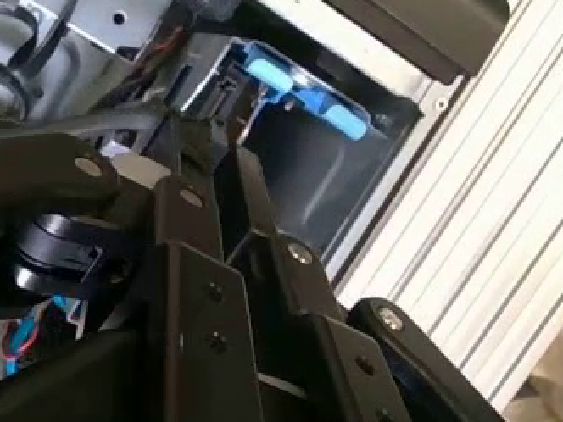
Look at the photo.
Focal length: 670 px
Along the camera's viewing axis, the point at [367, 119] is 9.2 inches out.
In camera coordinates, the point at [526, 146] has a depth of 18.0 inches.
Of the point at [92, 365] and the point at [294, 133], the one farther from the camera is the point at [294, 133].
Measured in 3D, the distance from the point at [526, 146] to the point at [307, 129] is 8.3 inches.
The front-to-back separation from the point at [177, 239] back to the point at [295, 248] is 1.1 inches.
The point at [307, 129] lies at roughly 12.0 inches from the camera.
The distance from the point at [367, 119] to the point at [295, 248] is 4.5 inches.
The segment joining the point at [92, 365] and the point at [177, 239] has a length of 1.1 inches.
